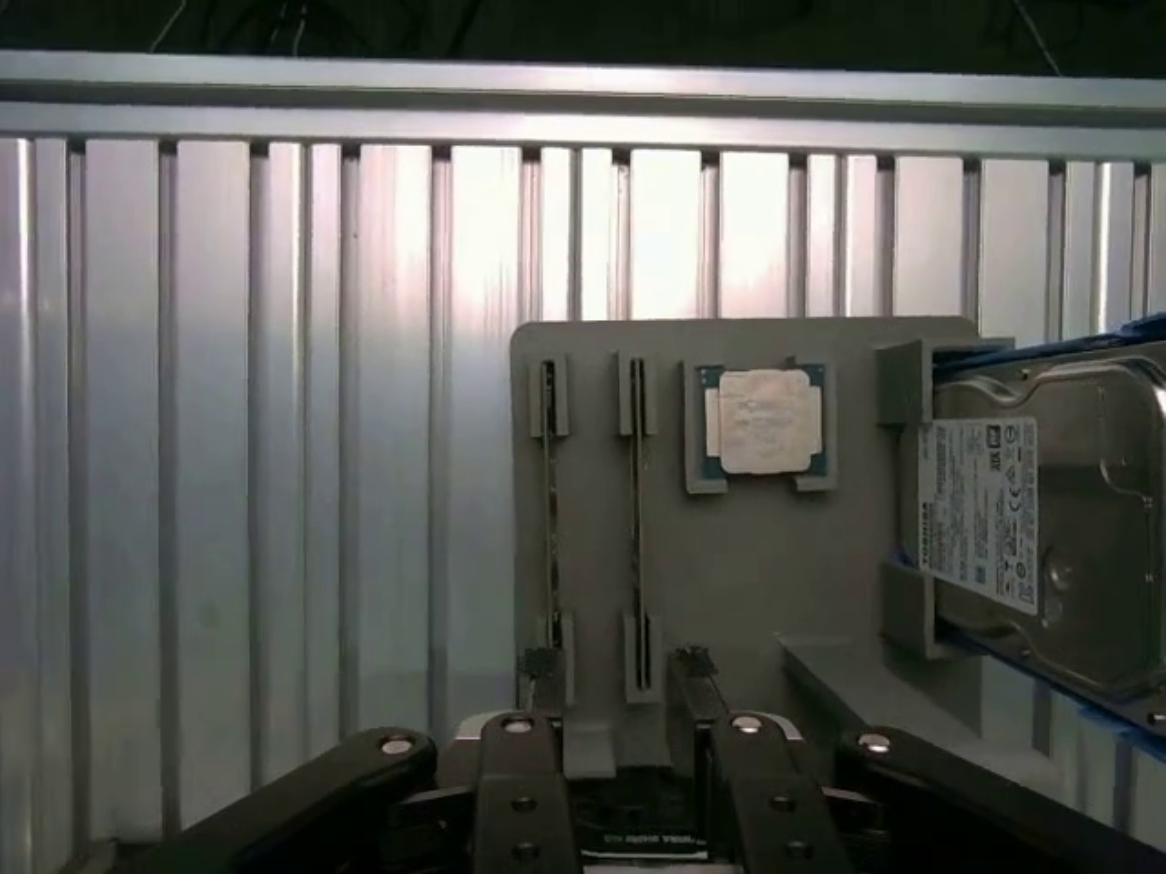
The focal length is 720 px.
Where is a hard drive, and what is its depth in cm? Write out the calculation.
Location: (1043, 450)
Opposite edges: (1039, 350), (1039, 674)
Size in the image = 674 - 350 = 324 px
Real size ≈ 10.2 cm
Distance = focal length * real size / size in the image = 720 * 10.2 / 324 = 22.7 cm
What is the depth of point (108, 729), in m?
0.310
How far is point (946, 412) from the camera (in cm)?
27.1
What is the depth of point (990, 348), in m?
0.273
